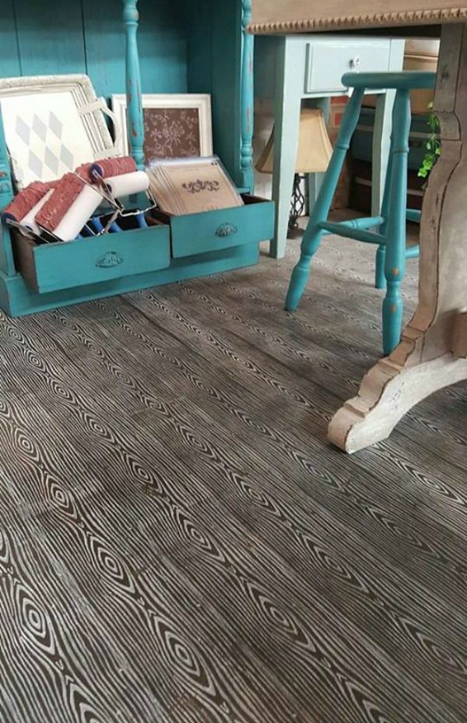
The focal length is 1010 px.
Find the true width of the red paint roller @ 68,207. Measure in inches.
approximately 6.0 in
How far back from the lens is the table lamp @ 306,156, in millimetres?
approximately 3228 mm
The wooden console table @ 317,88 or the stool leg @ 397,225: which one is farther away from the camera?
the wooden console table
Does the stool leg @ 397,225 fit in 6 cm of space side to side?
yes
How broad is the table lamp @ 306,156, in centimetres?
approximately 20.7 cm
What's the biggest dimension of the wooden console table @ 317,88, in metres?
approximately 0.683 m
